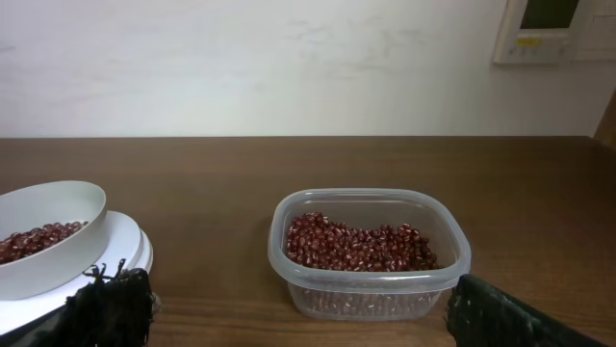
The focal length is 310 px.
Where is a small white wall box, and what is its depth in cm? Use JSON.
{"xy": [542, 25], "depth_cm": 51.8}
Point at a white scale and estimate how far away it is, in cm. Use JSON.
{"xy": [129, 246], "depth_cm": 30.2}
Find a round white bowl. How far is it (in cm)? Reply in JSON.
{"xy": [64, 201], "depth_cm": 31.5}
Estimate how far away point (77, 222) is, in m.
0.320
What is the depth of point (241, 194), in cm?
44.9
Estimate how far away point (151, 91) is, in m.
0.589
